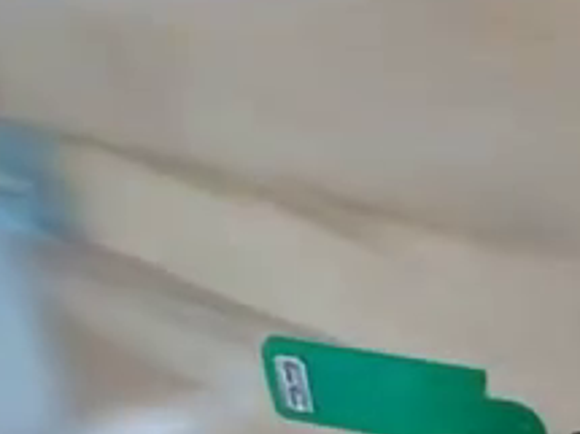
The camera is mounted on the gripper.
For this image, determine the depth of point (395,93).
about 22.7 centimetres
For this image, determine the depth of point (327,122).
about 25.2 centimetres
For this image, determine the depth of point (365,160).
about 24.2 centimetres
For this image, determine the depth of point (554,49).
about 18.4 centimetres
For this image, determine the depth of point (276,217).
about 28.4 centimetres
